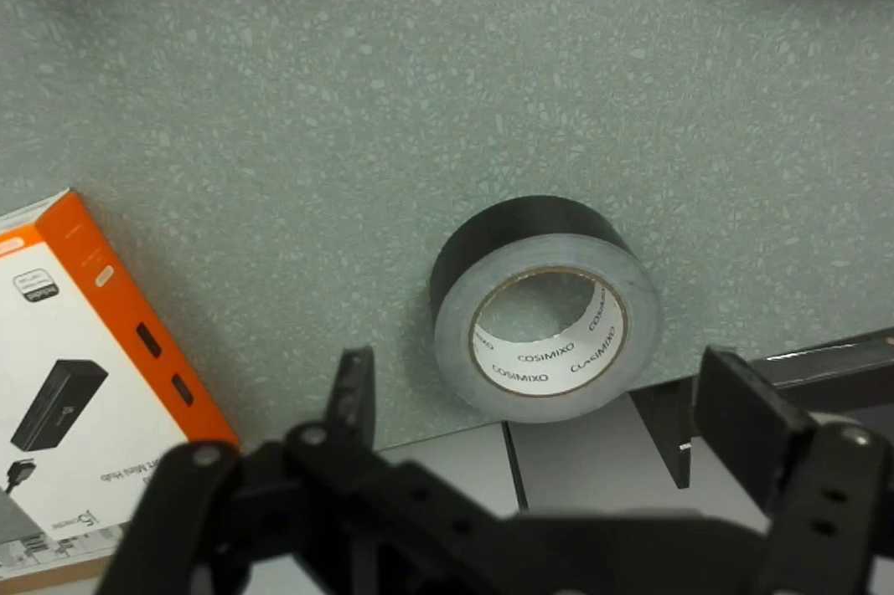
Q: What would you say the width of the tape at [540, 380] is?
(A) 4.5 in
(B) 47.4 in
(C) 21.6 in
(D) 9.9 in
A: A
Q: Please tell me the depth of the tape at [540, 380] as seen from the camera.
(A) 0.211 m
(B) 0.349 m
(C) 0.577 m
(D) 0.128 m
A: B
